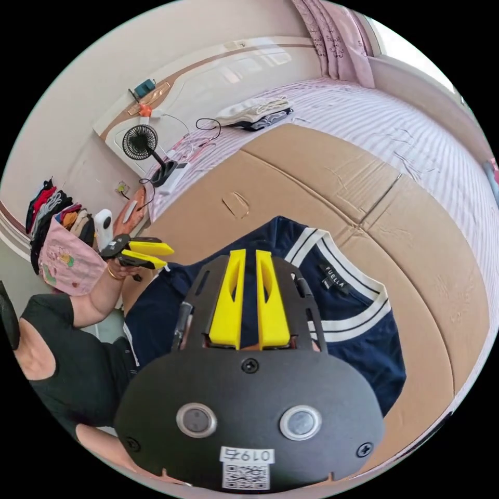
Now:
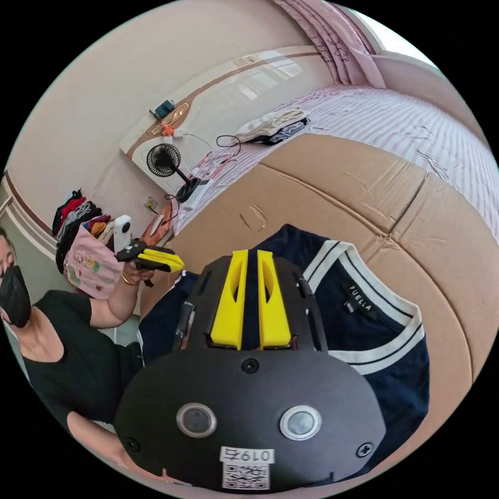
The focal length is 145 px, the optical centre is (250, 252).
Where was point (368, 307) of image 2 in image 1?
[341, 284]
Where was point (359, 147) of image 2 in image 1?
[339, 143]
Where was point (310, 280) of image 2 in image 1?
[291, 262]
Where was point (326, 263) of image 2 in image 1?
[306, 247]
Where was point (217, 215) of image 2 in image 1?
[197, 200]
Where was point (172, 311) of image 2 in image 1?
[158, 298]
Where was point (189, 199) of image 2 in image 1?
[165, 184]
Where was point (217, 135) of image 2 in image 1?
[196, 118]
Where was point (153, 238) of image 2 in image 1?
[126, 225]
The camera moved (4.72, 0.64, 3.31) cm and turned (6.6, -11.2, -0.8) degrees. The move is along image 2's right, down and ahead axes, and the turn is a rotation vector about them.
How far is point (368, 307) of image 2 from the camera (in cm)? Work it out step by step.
Same point in image 1: (341, 284)
Lens distortion: too large to triangulate
Depth ≈ 23.4 cm
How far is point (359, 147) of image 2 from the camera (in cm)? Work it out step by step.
Same point in image 1: (339, 143)
Lens distortion: too large to triangulate
Depth ≈ 44.7 cm
